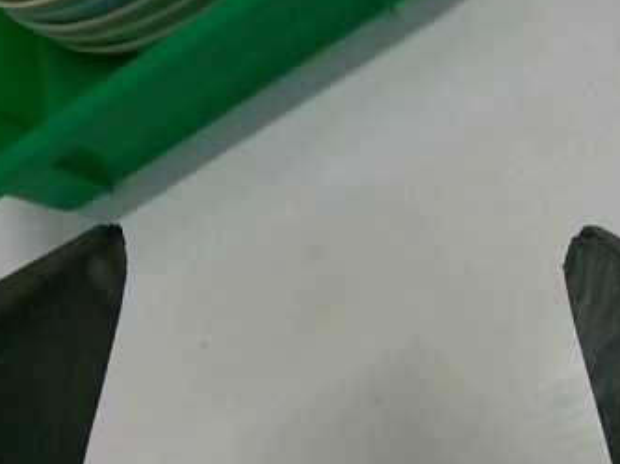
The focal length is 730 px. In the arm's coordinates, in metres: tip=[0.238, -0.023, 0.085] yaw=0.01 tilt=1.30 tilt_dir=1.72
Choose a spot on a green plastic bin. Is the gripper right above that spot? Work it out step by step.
Green plastic bin: at (216, 82)
Where the gripper would land: (495, 316)
Error right in the image: about -0.098 m
Error up in the image: about 0.096 m
Image right, in the arm's axes = (cos(yaw), sin(yaw)) = (cos(0.01), sin(0.01)) = (1.000, 0.010)
Image up, in the arm's axes = (-sin(yaw), cos(yaw)) = (-0.010, 1.000)
Move = error right * image right + error up * image up = -0.098 * (1.000, 0.010) + 0.096 * (-0.010, 1.000) = (-0.099, 0.095) m
New position = tip + move = (0.238, -0.023) + (-0.099, 0.095) = (0.139, 0.072) m
Distance to move = sqrt((-0.099)^2 + 0.095^2) = 0.137 m
Lined up (within 0.02 m)? 0.137 >= 0.02, so no
